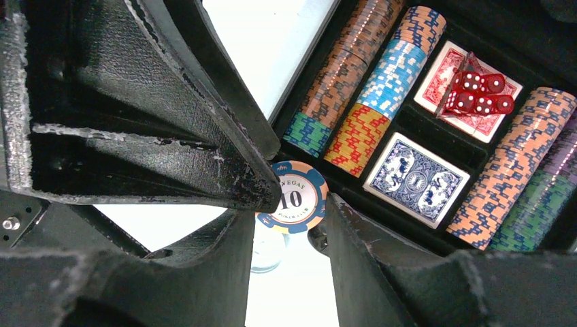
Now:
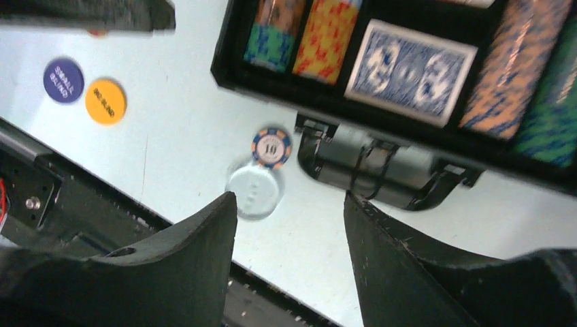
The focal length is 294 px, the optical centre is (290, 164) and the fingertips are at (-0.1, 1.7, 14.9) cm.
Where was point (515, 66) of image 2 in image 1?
[497, 200]
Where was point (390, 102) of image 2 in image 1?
[398, 201]
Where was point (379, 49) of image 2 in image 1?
[398, 158]
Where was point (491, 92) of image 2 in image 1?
[476, 214]
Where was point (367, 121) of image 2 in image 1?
[374, 215]
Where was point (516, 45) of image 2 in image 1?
[500, 184]
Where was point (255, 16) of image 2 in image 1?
[301, 106]
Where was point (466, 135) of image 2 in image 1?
[449, 240]
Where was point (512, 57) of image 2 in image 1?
[496, 192]
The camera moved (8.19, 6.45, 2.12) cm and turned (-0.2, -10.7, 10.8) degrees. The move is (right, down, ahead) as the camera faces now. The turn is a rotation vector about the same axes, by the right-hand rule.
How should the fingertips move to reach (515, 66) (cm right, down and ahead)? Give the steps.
Same point in image 1: (497, 200)
Lens distortion: small
Corrected for the turn = (497, 200) rotated by (0.2, 10.7, -10.8) degrees = (596, 153)
Disparity in y = 153 − 66 = 87 px
Pixels from centre = 153 − 164 = -11 px
Depth = (focal length × move down − pixels from centre × move ahead) / disparity = (294 × 6.45 − (-11) × 2.12) / 87 = (1896.3 − (-23.32)) / 87 = 1919.62 / 87 = 22.1 cm
Right of the camera ≈ 17.1 cm
Down from the camera ≈ -7.5 cm
Offset = (right, down, depth) − fingertips = (17.1, -7.5, 22.1) − (-0.1, 1.7, 14.9) = (17.2, -9.2, 7.2) cm
Between the fingers? no
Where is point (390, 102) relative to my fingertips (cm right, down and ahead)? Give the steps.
Same point in image 1: (398, 201)
Lens distortion: small
Corrected for the turn = (398, 201) rotated by (0.2, 10.7, -10.8) degrees = (471, 175)
Disparity in x = 471 − 390 = 81 px
Pixels from centre = 471 − 290 = 181 px
Depth = (focal length × move right − pixels from centre × move ahead) / disparity = (294 × 8.19 − 181 × 2.12) / 81 = (2407.86 − 383.72) / 81 = 2024.14 / 81 = 25.0 cm
Right of the camera = (x − centre x) × depth / focal length = (390 − 290) × 25.0 / 294 = 8.5 cm
Down from the camera = (y − centre y) × depth / focal length = (102 − 164) × 25.0 / 294 = -5.3 cm
Offset = (right, down, depth) − fingertips = (8.5, -5.3, 25.0) − (-0.1, 1.7, 14.9) = (8.6, -7.0, 10.1) cm
Between the fingers? no
